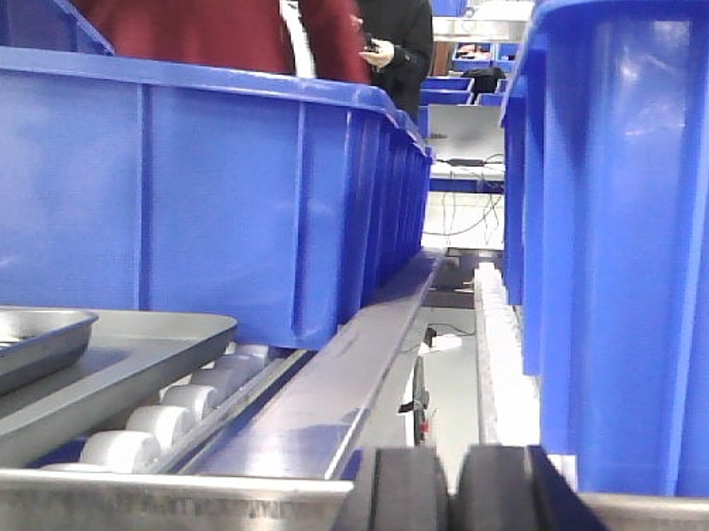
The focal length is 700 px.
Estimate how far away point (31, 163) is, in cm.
43.2
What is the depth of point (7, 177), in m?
0.432
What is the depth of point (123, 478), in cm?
17.4
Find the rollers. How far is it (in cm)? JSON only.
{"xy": [157, 418], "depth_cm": 31.6}
